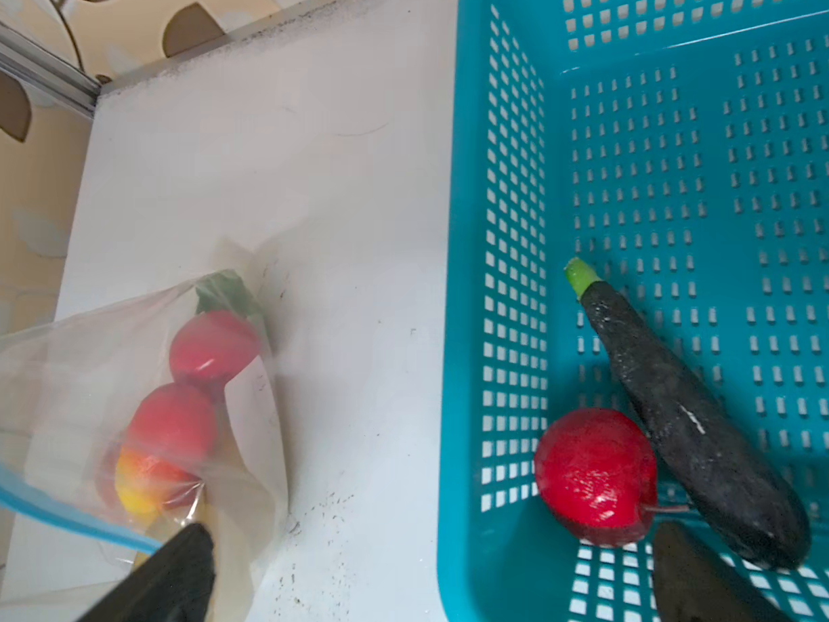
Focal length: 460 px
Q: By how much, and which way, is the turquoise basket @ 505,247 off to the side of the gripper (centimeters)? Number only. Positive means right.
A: 4.2
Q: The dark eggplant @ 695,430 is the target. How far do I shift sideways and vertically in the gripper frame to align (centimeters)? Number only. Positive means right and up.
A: 13.0, -7.1
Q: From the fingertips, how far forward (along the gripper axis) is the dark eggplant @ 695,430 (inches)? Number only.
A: 4.2
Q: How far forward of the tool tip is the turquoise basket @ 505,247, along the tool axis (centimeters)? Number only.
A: 16.6
